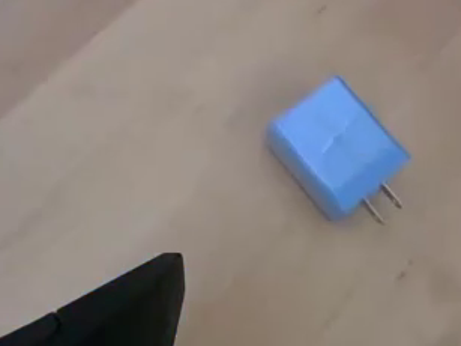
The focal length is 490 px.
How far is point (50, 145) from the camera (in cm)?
24.0
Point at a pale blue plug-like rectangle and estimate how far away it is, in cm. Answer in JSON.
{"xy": [337, 148], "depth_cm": 23.0}
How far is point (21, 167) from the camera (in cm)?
23.5
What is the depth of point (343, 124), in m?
0.233
